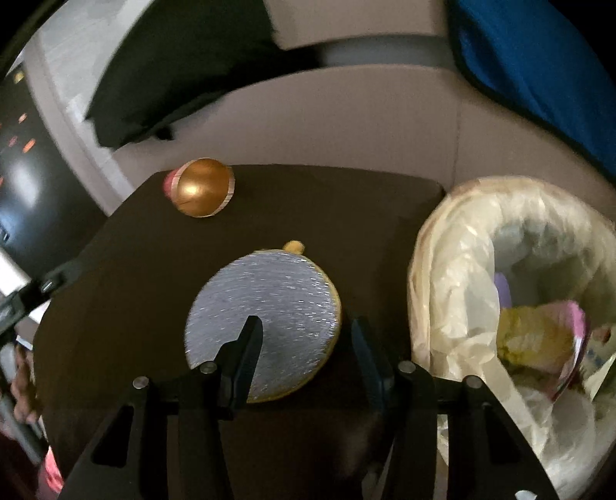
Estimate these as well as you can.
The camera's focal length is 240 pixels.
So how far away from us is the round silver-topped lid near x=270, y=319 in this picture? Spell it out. One hundred thirty-seven millimetres
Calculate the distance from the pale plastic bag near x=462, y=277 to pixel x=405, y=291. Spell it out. Forty millimetres
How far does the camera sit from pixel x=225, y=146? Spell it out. Three hundred eight millimetres
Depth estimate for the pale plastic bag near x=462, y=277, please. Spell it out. One hundred eleven millimetres
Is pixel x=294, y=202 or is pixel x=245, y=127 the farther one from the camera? Pixel x=245, y=127
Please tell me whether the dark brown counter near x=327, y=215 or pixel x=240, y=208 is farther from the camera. Pixel x=240, y=208
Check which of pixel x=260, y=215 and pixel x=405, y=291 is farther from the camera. Pixel x=260, y=215
